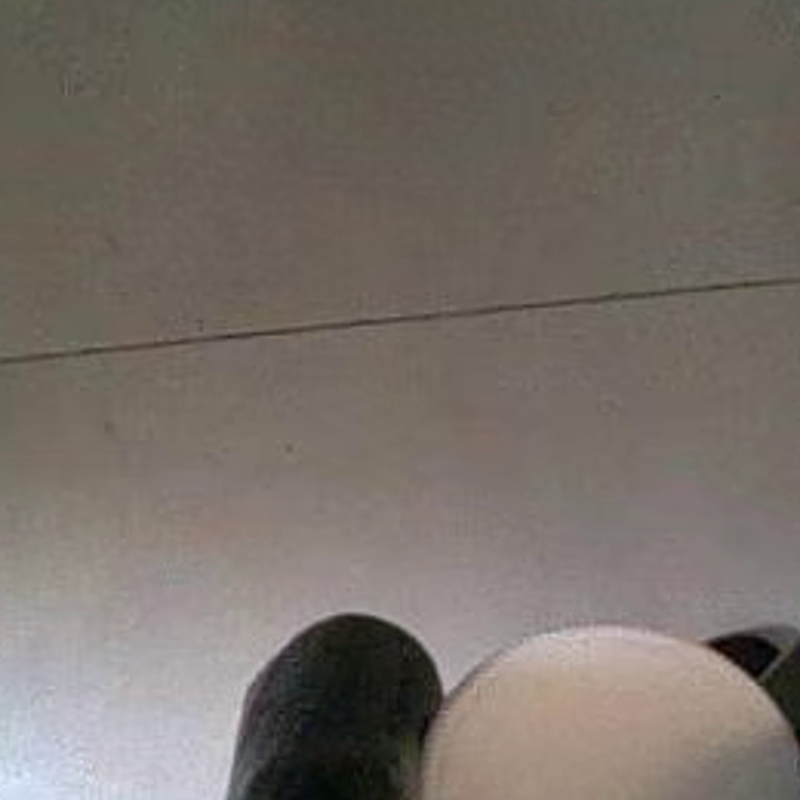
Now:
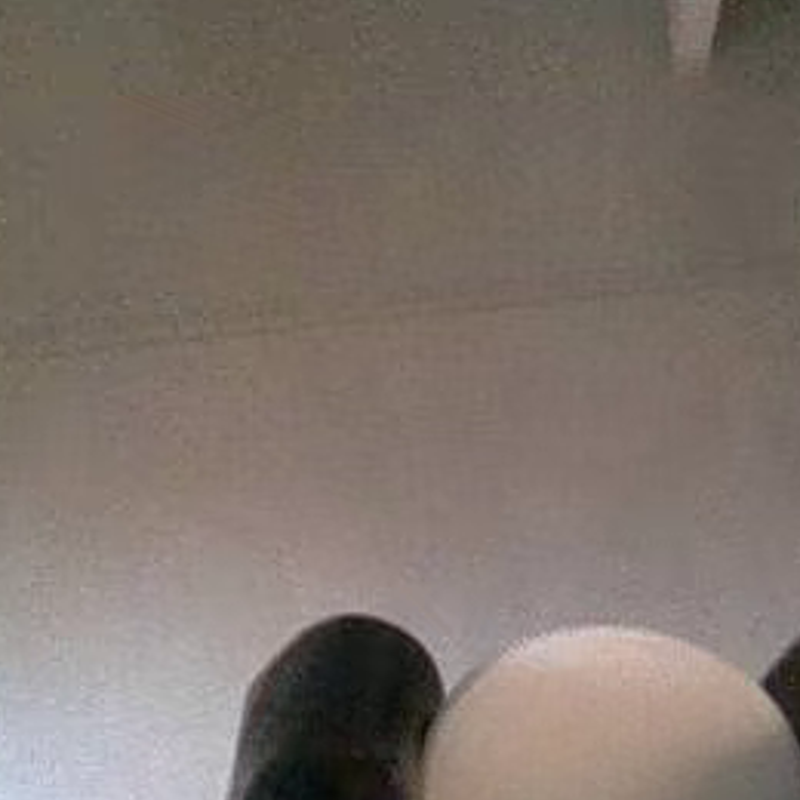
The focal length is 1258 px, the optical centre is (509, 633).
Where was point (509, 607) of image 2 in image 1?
[638, 607]
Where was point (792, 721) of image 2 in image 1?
on the gripper
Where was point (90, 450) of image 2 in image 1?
[216, 447]
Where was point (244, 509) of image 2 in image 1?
[371, 506]
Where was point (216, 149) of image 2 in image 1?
[345, 143]
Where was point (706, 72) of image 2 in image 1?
out of view
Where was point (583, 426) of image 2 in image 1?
[715, 424]
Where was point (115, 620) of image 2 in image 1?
[240, 617]
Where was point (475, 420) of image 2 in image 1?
[605, 417]
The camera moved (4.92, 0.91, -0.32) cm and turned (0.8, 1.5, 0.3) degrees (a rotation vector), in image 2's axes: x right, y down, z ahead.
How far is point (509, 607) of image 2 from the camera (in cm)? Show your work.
Match in image 1: (638, 607)
Lens distortion: small
With the camera's turn undone = (638, 607) rotated by (-0.8, -1.5, -0.3) degrees = (605, 624)
Disparity in x = 605 - 509 = 96 px
Pixels from centre = 605 - 509 = 96 px
Depth = (focal length * move right - pixels from centre * move ahead) / disparity = (1258 * 4.92 - 96 * (-0.32)) / 96 = (6189.36 - (-30.72)) / 96 = 6220.08 / 96 = 64.8 cm
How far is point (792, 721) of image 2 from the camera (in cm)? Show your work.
Match in image 1: it moves with the camera, so can't triangulate
Depth by eye ≈ 8.9 cm
